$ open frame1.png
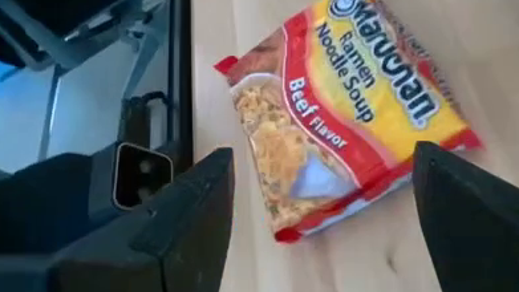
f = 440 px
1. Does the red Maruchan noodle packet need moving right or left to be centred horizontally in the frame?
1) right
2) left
2) left
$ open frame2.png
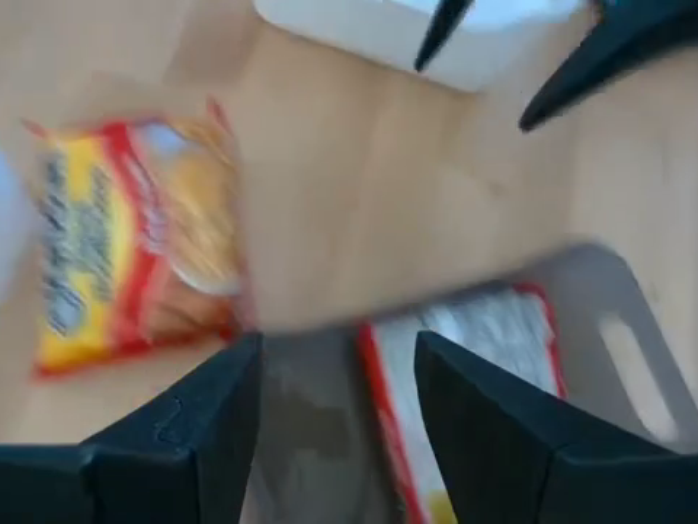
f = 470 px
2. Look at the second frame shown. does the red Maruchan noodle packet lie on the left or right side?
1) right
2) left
2) left
